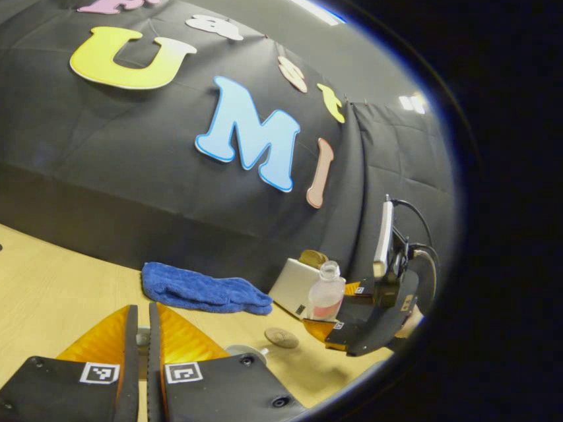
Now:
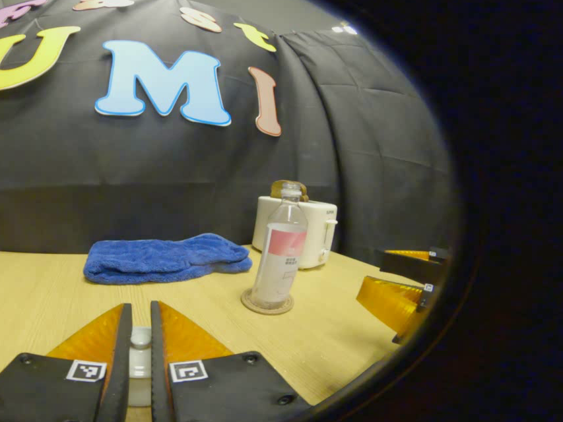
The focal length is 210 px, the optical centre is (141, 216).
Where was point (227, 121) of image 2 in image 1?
[289, 188]
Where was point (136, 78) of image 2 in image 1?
[234, 124]
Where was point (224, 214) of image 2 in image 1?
[254, 265]
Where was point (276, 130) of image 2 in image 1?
[318, 203]
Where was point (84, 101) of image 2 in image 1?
[184, 129]
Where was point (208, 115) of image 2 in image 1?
[277, 179]
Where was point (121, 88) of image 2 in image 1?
[220, 130]
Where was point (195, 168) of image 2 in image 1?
[251, 220]
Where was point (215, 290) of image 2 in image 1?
[246, 325]
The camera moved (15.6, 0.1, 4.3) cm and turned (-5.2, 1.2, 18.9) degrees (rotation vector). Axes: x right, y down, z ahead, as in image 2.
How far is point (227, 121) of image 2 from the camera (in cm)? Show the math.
In image 1: (289, 188)
Lens distortion: too large to triangulate
Estimated depth ≈ 52.0 cm
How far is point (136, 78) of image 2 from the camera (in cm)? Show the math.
In image 1: (234, 124)
Lens distortion: too large to triangulate
Estimated depth ≈ 45.4 cm
